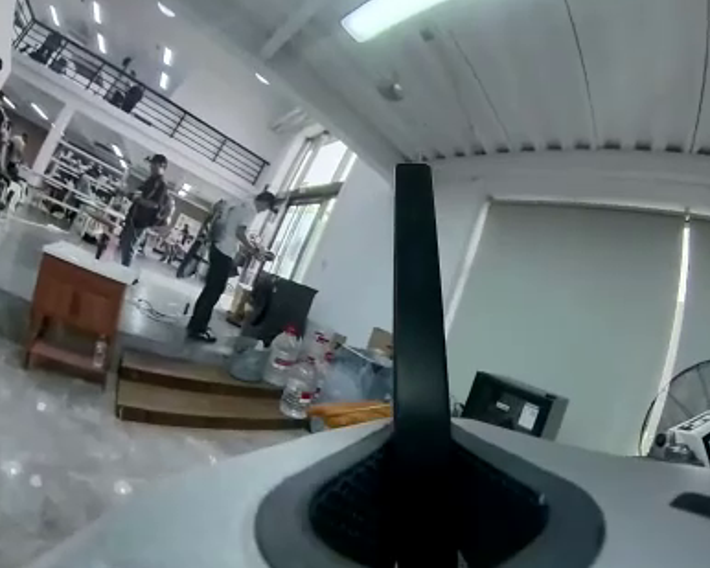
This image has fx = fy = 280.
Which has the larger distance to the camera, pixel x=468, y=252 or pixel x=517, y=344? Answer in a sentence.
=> Pixel x=468, y=252 is the more distant one.
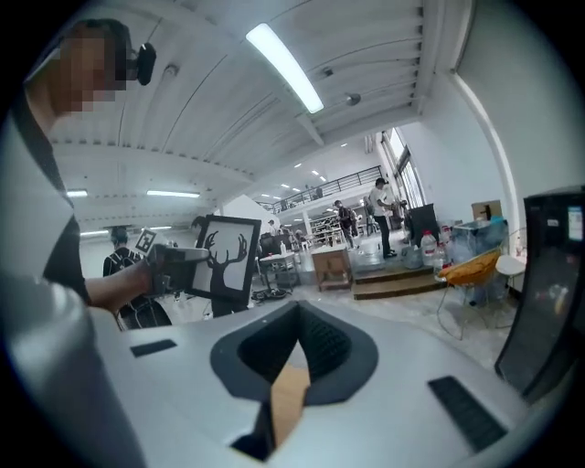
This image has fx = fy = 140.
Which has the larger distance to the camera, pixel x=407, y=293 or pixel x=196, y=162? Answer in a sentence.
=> Pixel x=196, y=162 is the more distant one.
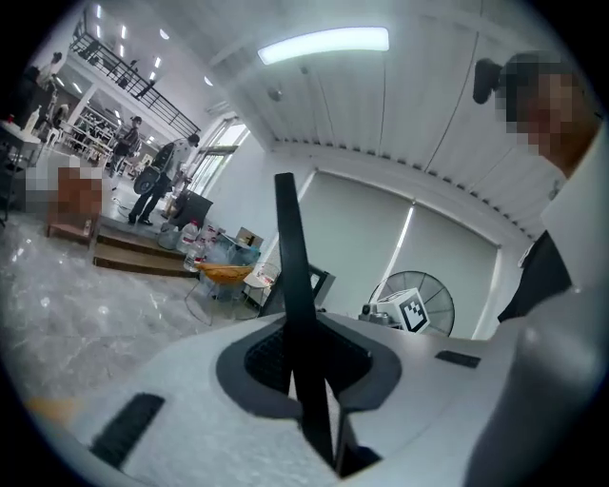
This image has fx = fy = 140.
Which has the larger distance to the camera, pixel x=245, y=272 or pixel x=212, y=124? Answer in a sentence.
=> Pixel x=212, y=124 is the more distant one.
